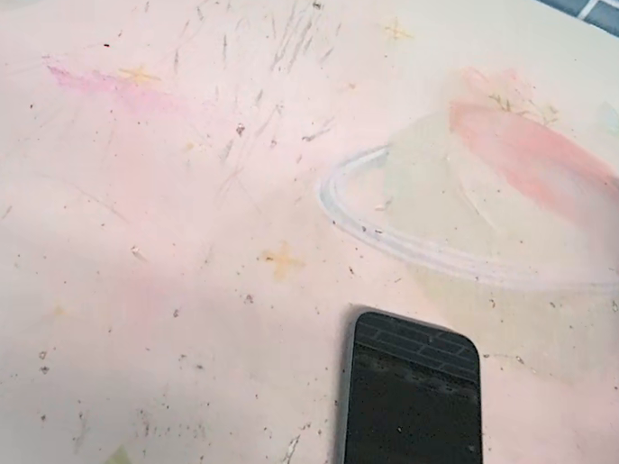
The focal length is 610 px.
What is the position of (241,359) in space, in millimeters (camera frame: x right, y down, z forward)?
(-33, 59, 291)

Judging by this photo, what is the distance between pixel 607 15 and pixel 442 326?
0.408 metres

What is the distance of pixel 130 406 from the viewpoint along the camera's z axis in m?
0.264

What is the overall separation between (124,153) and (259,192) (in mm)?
76

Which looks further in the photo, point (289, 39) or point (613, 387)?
point (289, 39)

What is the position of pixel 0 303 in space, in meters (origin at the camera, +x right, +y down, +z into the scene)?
(-0.140, 0.031, 0.272)

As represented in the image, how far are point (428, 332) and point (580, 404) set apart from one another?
10.1cm

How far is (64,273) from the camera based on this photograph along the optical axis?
0.288 meters

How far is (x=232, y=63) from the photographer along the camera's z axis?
394mm

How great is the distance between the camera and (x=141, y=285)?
0.973ft

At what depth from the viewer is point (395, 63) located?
1.457ft

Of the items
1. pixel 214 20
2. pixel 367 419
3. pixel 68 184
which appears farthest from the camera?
pixel 214 20

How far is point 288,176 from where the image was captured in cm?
35.9

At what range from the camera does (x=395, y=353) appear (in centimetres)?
30.5

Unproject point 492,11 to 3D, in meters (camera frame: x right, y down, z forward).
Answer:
(0.153, -0.170, 0.518)

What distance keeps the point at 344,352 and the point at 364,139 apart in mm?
142

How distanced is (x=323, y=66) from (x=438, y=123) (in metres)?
0.088

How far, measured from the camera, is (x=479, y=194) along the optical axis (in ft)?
1.315

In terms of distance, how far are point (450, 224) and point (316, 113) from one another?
0.353 ft

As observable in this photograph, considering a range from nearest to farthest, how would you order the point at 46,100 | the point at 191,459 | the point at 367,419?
the point at 191,459 < the point at 367,419 < the point at 46,100

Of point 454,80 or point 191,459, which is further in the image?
point 454,80

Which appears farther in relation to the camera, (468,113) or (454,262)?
(468,113)

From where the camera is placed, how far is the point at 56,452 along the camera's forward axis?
0.246 m
